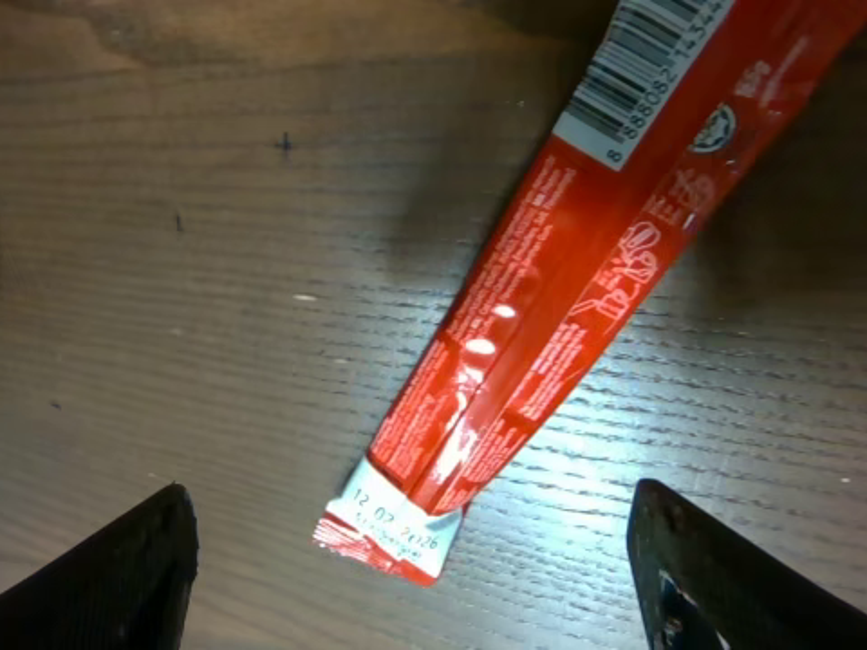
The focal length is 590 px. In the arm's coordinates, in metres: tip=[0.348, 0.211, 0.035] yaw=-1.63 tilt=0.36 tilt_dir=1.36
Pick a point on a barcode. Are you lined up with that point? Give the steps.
Barcode: pixel (663, 29)
Where the gripper would land: (458, 432)
Error right in the picture ≈ 0.029 m
Error up in the picture ≈ 0.076 m
Picture right, in the arm's axes = (cos(yaw), sin(yaw)) = (cos(-1.63), sin(-1.63)) = (-0.059, -0.998)
Picture up, in the arm's axes = (-sin(yaw), cos(yaw)) = (0.998, -0.059)
Move = error right × picture right + error up × picture up = 0.029 × (-0.059, -0.998) + 0.076 × (0.998, -0.059) = (0.074, -0.033) m
Goal = tip + move = (0.348, 0.211) + (0.074, -0.033) = (0.422, 0.178) m
Length of the move = √(0.074² + (-0.033)²) = 0.081 m
Lined up (within 0.02 m)? 0.081 ≥ 0.02, so no
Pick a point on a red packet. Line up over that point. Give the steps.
Red packet: pixel (707, 65)
Where the gripper would land: (458, 432)
Error right in the picture ≈ 0.035 m
Error up in the picture ≈ 0.071 m
Picture right, in the arm's axes = (cos(yaw), sin(yaw)) = (cos(-1.63), sin(-1.63)) = (-0.059, -0.998)
Picture up, in the arm's axes = (-sin(yaw), cos(yaw)) = (0.998, -0.059)
Move = error right × picture right + error up × picture up = 0.035 × (-0.059, -0.998) + 0.071 × (0.998, -0.059) = (0.069, -0.039) m
Goal = tip + move = (0.348, 0.211) + (0.069, -0.039) = (0.417, 0.172) m
Length of the move = √(0.069² + (-0.039)²) = 0.079 m
Lined up already (within 0.02 m)? 0.079 ≥ 0.02, so no
